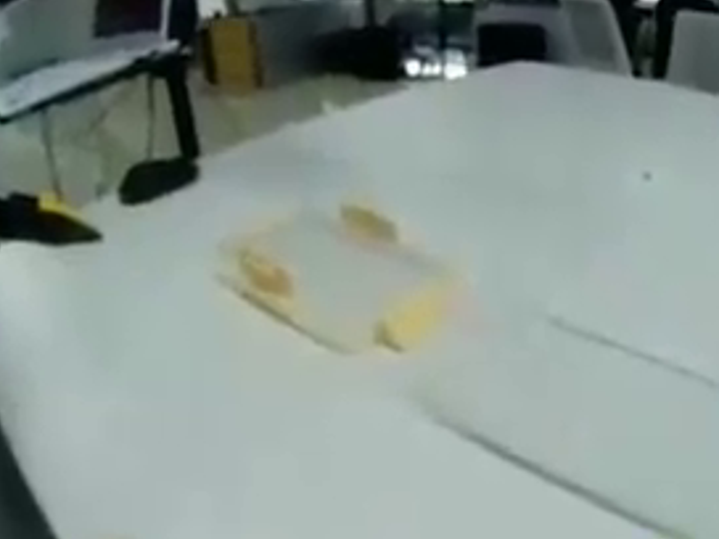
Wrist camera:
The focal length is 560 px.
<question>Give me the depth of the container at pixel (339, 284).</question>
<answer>roughly 0.397 metres</answer>
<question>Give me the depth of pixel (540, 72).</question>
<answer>roughly 1.106 metres</answer>
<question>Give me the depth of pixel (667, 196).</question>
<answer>roughly 0.493 metres</answer>
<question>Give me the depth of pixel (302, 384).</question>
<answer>roughly 0.309 metres</answer>
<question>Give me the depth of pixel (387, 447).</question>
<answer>roughly 0.262 metres</answer>
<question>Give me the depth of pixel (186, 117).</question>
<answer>roughly 0.924 metres</answer>
